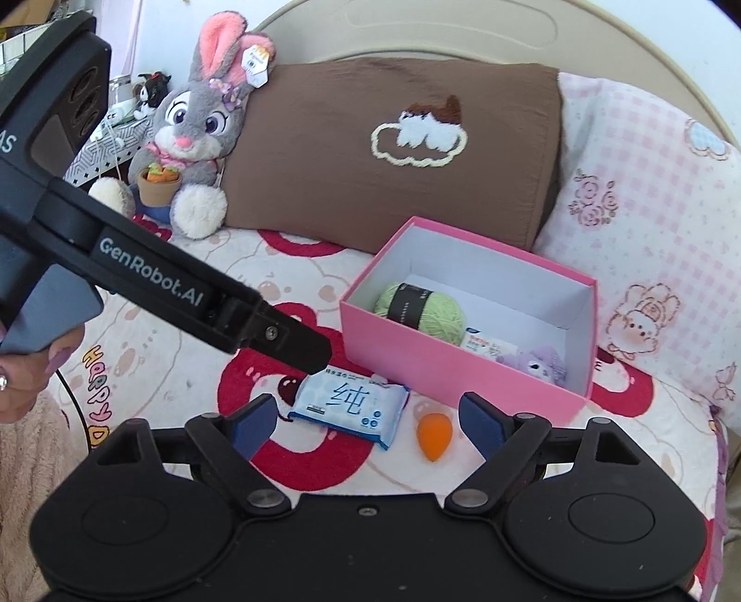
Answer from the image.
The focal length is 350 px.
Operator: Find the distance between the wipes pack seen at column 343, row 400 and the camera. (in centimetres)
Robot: about 39.2 centimetres
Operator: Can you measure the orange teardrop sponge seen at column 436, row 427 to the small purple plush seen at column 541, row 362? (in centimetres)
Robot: about 16.2 centimetres
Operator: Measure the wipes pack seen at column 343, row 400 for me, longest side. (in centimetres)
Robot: about 12.6 centimetres
